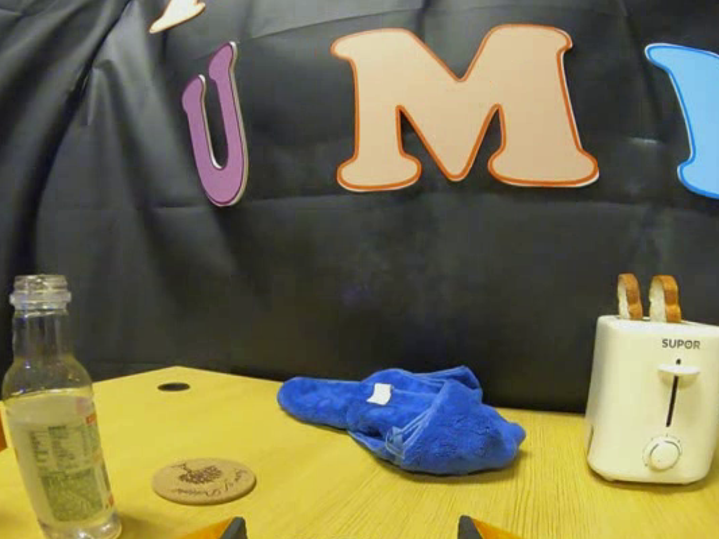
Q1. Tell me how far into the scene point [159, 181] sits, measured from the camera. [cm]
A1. around 84.2 centimetres

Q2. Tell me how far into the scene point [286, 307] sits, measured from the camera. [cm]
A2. around 75.0 centimetres

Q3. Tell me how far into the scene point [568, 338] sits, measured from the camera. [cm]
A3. around 57.2 centimetres

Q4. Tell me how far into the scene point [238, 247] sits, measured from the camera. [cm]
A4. around 77.8 centimetres

